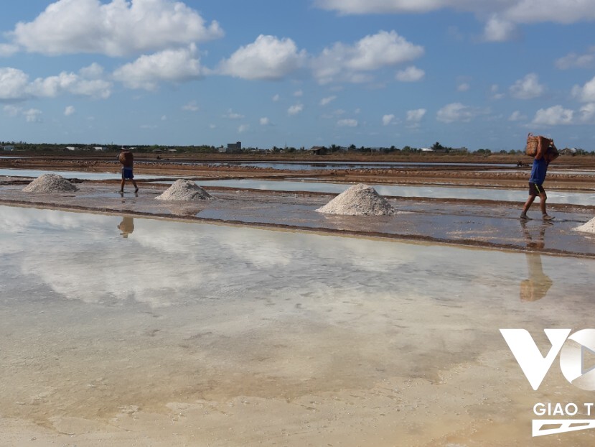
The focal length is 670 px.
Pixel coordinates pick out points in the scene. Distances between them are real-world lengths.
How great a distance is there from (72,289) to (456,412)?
10.2 ft

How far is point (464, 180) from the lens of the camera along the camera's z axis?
936 inches

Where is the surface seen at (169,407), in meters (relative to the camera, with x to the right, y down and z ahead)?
(-0.56, 0.80, 2.91)

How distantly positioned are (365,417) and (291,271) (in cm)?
310

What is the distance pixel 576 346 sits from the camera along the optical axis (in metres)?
3.90

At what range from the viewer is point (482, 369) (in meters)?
3.49

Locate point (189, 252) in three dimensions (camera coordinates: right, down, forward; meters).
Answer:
(-1.10, 0.30, 6.84)

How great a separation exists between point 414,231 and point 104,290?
5.02 m

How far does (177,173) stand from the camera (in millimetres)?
27217

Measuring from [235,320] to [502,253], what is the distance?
4.00 m

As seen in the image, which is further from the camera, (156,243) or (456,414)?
(156,243)

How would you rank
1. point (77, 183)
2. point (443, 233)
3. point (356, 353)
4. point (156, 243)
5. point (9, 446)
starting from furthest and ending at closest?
point (77, 183) → point (443, 233) → point (156, 243) → point (356, 353) → point (9, 446)

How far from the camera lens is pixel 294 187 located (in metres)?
18.9

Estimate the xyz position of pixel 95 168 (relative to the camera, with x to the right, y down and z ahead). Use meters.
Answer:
(-9.58, -2.61, 31.37)

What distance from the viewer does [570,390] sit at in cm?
327

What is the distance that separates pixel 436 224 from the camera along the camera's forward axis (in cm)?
1000

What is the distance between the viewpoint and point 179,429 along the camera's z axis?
2702mm

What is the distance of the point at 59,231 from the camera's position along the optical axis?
330 inches

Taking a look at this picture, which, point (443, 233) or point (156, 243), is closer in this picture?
point (156, 243)

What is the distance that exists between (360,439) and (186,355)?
48.0 inches

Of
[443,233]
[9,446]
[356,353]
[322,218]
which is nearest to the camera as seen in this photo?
[9,446]

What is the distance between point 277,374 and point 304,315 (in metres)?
1.08

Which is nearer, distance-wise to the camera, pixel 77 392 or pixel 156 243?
pixel 77 392
